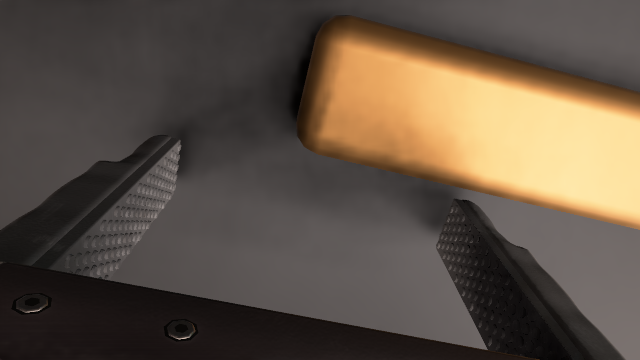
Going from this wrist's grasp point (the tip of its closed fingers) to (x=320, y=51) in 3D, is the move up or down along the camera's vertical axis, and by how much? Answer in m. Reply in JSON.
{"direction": "up", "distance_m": 0.049}

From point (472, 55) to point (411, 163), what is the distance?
4.1 centimetres

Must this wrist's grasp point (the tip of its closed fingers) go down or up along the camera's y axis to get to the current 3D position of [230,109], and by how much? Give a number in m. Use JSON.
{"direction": "up", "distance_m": 0.035}

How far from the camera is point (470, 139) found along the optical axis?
15.8 centimetres

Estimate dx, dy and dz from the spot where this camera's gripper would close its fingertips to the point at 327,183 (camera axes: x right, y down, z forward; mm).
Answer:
(5, -5, 9)

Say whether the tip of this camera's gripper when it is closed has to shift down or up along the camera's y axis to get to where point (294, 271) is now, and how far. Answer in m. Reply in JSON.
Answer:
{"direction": "down", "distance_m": 0.036}

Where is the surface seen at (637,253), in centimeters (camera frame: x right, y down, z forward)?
(14.6, 3.4, 20.9)

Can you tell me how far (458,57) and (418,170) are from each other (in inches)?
1.60

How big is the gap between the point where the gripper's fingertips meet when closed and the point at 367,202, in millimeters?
26

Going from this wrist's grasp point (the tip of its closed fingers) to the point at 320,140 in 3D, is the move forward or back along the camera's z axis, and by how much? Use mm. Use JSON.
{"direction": "back", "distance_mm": 27}

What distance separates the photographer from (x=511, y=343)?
0.125 metres

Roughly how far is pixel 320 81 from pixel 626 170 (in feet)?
0.374

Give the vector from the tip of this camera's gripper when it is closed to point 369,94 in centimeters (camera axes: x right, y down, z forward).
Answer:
(1.9, -3.5, -3.3)

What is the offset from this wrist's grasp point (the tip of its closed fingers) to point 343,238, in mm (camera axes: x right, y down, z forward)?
(13, 20, 19)

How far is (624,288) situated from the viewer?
0.216 meters

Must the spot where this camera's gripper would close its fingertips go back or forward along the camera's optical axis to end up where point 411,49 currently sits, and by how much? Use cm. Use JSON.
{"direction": "back", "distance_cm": 3.7}

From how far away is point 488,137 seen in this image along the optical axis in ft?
0.519

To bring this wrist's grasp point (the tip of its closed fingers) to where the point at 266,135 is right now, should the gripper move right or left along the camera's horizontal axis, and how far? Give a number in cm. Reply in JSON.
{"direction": "left", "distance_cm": 2.0}

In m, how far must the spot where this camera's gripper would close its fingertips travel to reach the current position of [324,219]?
0.019

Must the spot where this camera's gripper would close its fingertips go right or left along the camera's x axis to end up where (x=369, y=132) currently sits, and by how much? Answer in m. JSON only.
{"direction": "right", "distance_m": 0.019}
